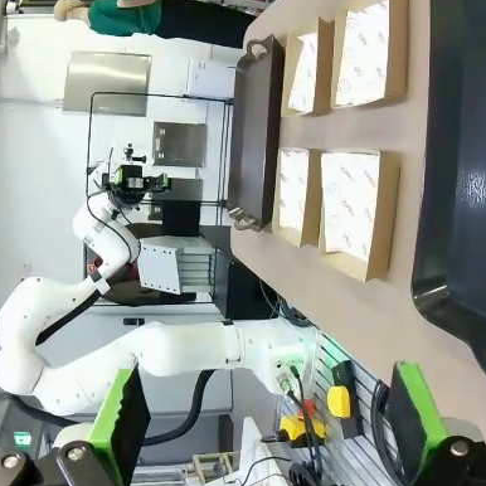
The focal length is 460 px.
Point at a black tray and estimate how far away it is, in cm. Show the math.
Pixel: (246, 149)
Opposite edges: (248, 228), (261, 41)
Apparent span = √((261 - 248)² + (228 - 41)²) = 187 px
Real span ≈ 40.9 cm
Distance from the camera = focal length × real span / apparent span = 460 × 40.9 / 187 = 100.6 cm
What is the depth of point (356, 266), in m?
0.539
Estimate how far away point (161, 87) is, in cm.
416.5
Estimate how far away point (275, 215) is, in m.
0.840
